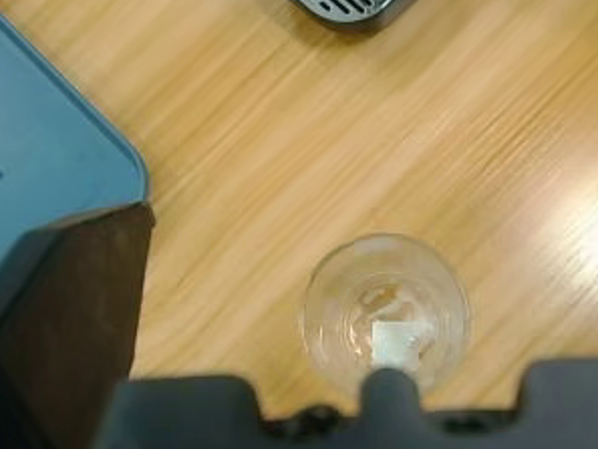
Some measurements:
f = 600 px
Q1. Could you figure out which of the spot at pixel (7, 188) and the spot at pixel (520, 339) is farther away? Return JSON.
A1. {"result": "spot at pixel (7, 188)"}

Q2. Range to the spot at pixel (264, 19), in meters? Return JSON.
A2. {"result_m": 0.380}

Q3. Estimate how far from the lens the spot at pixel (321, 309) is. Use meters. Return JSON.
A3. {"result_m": 0.331}

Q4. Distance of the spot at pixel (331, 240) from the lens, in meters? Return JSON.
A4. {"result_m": 0.341}

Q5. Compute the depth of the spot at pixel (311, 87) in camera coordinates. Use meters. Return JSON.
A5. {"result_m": 0.364}

